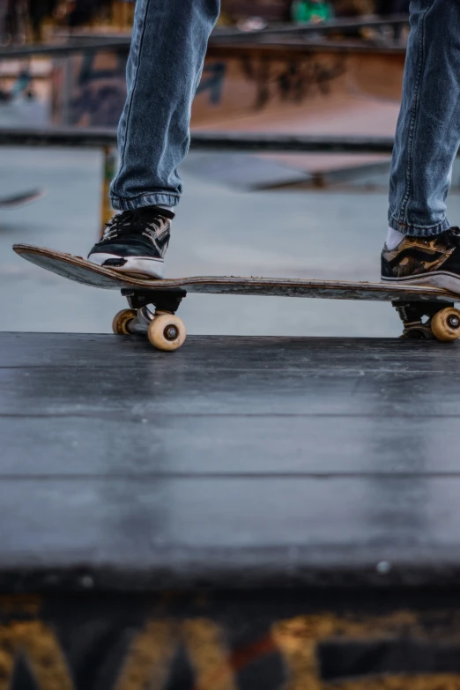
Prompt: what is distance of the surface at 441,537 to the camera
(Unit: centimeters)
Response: 127.1 centimeters

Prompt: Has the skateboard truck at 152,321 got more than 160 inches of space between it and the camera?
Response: no

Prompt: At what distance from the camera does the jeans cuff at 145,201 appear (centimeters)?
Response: 193.4 centimeters

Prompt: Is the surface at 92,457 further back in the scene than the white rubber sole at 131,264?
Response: no

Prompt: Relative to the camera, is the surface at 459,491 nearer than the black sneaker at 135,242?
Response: yes

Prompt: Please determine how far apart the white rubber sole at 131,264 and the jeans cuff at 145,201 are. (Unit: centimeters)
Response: 10.5 centimeters

